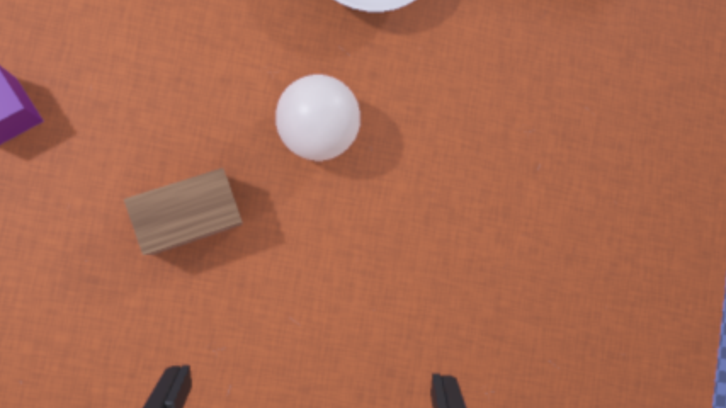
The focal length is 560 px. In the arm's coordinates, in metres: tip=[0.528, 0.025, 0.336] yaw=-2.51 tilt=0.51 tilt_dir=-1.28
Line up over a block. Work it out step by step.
Block: at (182, 211)
Where the gripper would land: (268, 295)
Error right in the picture ≈ -0.067 m
Error up in the picture ≈ 0.063 m
Picture right, in the arm's axes = (cos(yaw), sin(yaw)) = (cos(-2.51), sin(-2.51)) = (-0.807, -0.590)
Picture up, in the arm's axes = (-sin(yaw), cos(yaw)) = (0.590, -0.807)
Move = error right × picture right + error up × picture up = -0.067 × (-0.807, -0.590) + 0.063 × (0.590, -0.807) = (0.091, -0.011) m
New position = tip + move = (0.528, 0.025) + (0.091, -0.011) = (0.619, 0.014) m
Distance to move = √(0.091² + (-0.011)²) = 0.092 m
Lined up to begin with (within 0.02 m)? 0.092 ≥ 0.02, so no
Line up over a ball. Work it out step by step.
Ball: at (318, 118)
Where the gripper would land: (268, 295)
Error right in the picture ≈ 0.029 m
Error up in the picture ≈ 0.135 m
Picture right, in the arm's axes = (cos(yaw), sin(yaw)) = (cos(-2.51), sin(-2.51)) = (-0.807, -0.590)
Picture up, in the arm's axes = (-sin(yaw), cos(yaw)) = (0.590, -0.807)
Move = error right × picture right + error up × picture up = 0.029 × (-0.807, -0.590) + 0.135 × (0.590, -0.807) = (0.056, -0.126) m
New position = tip + move = (0.528, 0.025) + (0.056, -0.126) = (0.584, -0.101) m
Distance to move = √(0.056² + (-0.126)²) = 0.138 m
Lined up to begin with (within 0.02 m)? 0.138 ≥ 0.02, so no
